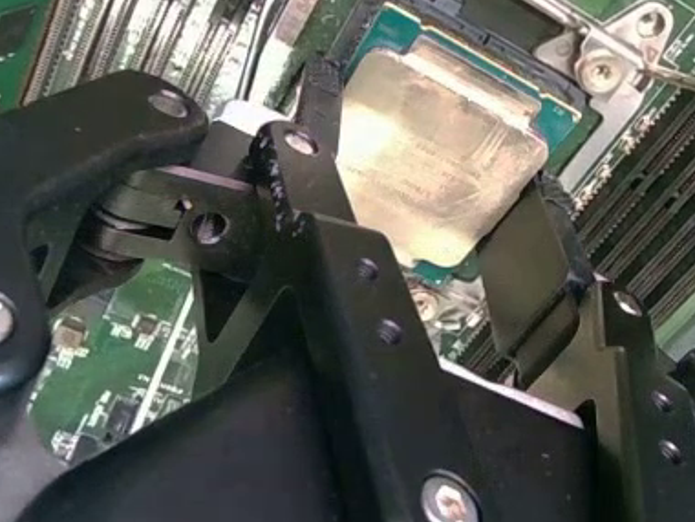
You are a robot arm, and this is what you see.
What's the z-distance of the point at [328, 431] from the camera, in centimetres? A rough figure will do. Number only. 7
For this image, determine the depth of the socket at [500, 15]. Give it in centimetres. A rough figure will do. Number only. 14
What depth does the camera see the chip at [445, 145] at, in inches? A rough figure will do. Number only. 6
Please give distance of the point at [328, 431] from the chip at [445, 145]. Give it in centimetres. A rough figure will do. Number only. 8
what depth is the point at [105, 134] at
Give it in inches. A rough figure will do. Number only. 4
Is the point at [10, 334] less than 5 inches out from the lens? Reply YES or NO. YES
